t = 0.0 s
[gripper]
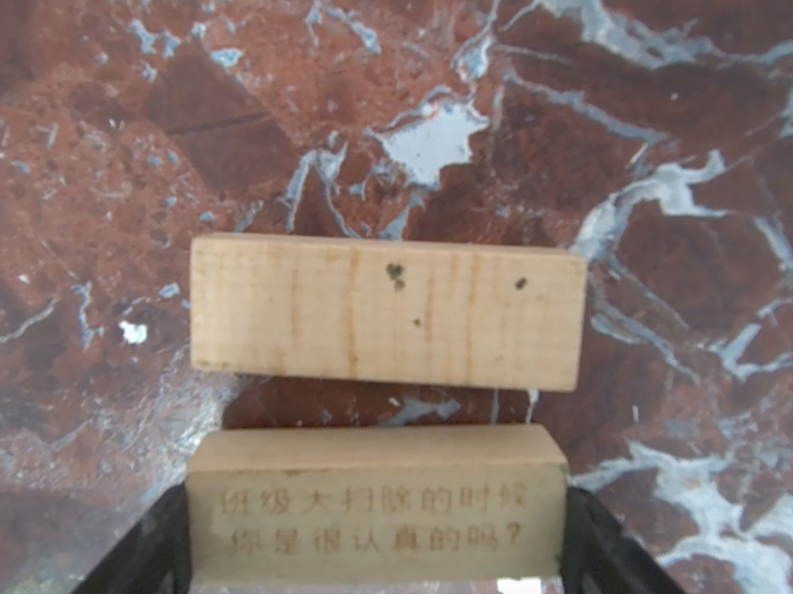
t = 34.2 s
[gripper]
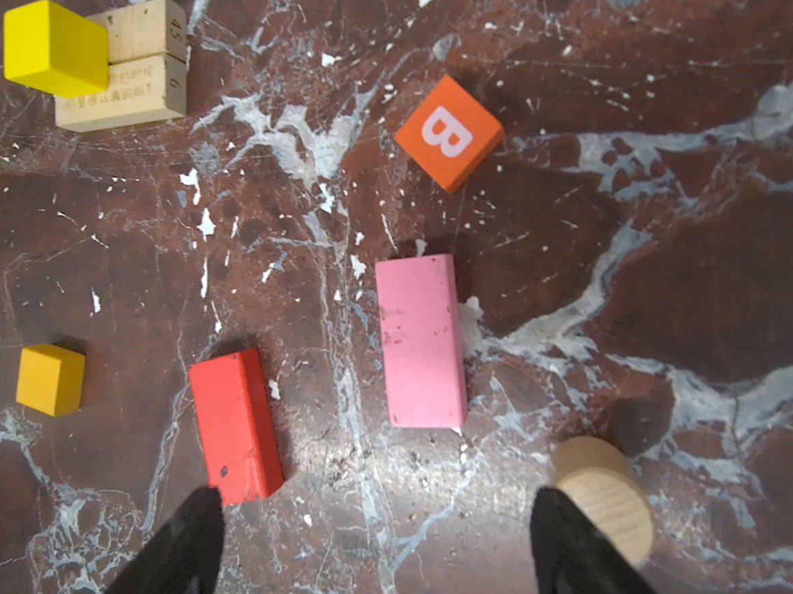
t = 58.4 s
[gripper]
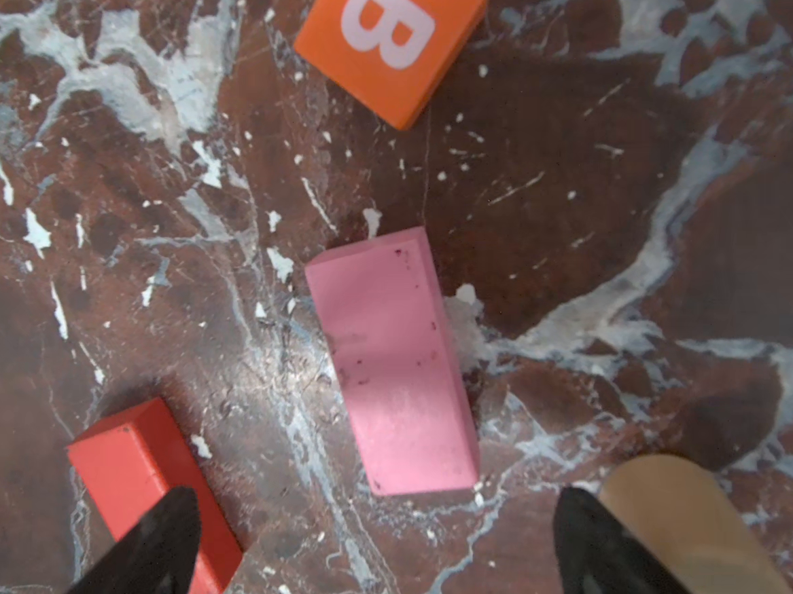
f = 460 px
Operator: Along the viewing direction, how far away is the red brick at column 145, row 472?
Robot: 5.5 in
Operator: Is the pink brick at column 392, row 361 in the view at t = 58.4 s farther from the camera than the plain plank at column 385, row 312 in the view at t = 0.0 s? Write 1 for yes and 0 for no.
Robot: 1
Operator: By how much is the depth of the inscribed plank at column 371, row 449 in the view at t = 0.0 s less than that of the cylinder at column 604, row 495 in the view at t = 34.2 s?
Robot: 1.8 in
